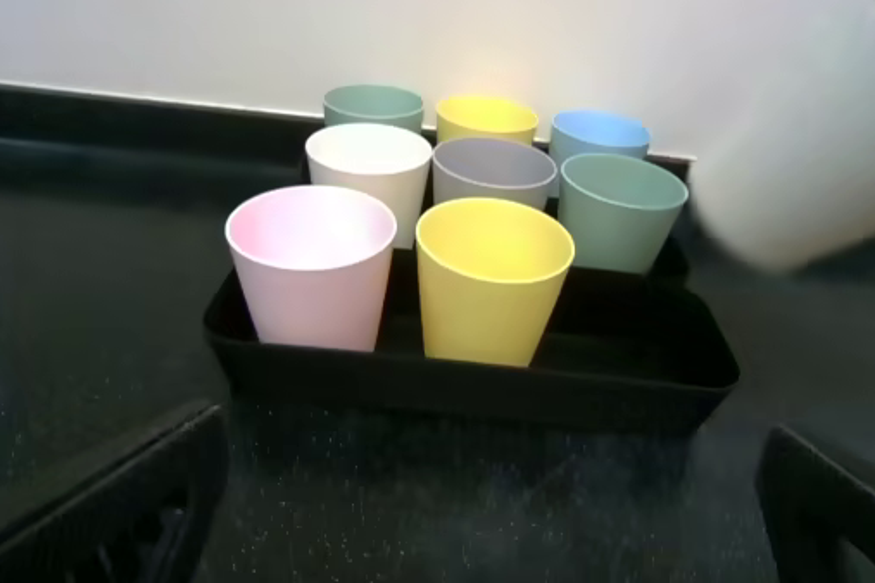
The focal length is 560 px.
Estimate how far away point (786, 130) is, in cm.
18.0
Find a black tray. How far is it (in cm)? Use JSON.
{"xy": [477, 392], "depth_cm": 27.4}
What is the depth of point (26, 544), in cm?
6.5
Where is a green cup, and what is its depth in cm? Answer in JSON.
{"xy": [622, 209], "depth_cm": 32.6}
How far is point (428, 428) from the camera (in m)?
0.28
